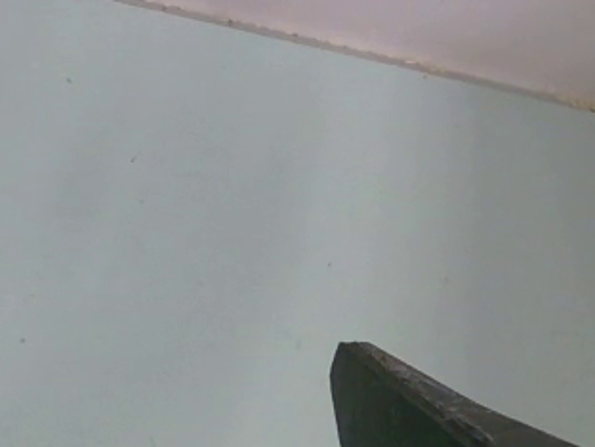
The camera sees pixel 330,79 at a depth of 66.8cm.
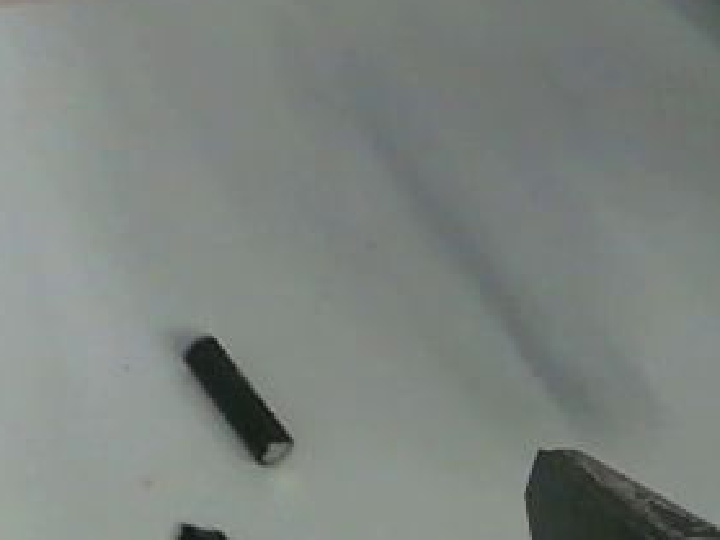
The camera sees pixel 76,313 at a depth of 51.8cm.
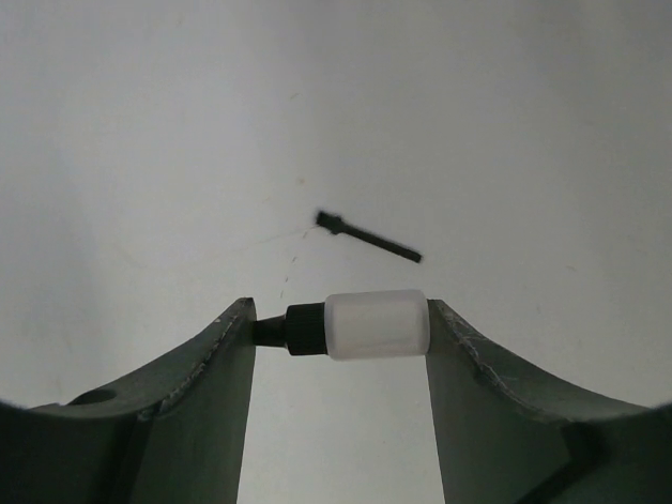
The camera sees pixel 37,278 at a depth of 33.6cm.
